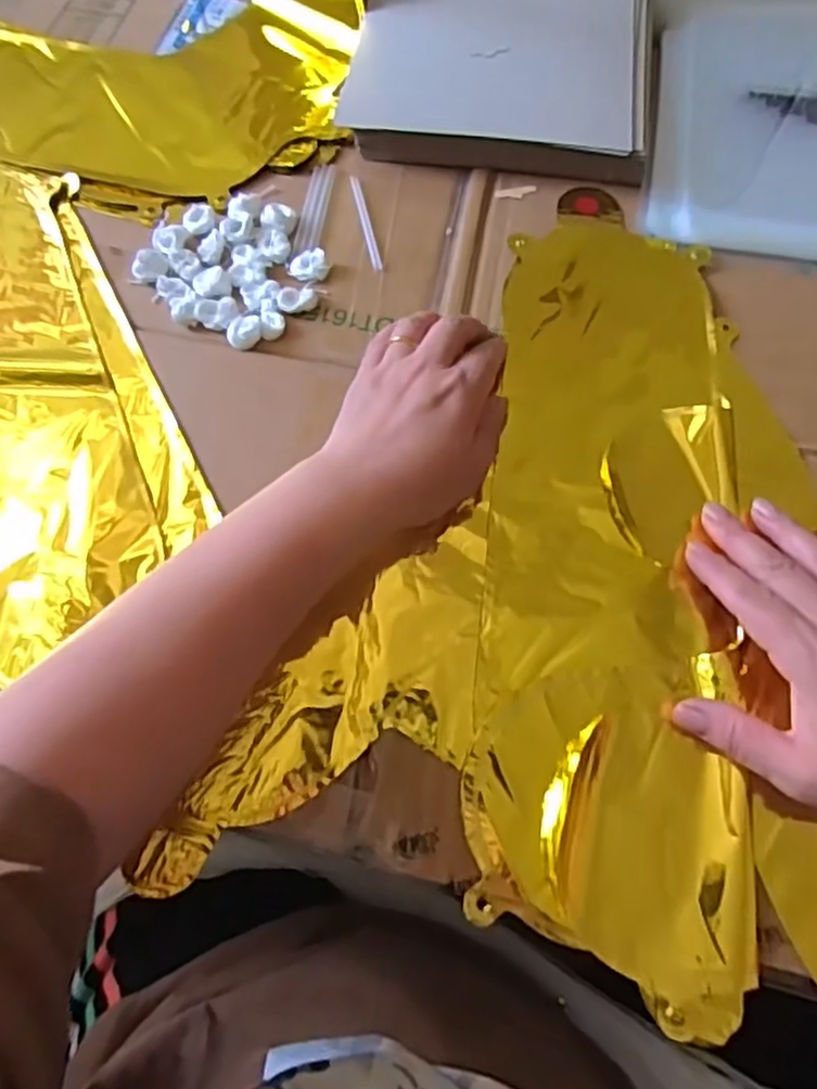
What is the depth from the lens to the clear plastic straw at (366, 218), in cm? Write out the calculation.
Edge pixels: (353, 175), (379, 271)
True size across the view ≈ 6.5 cm
Size in the image = √((379 - 353)² + (271 - 175)²) = 99 px
Focal length ≈ 730 px
Depth = focal length · true size / size in the image = 730 · 6.5 / 99 = 47.9 cm
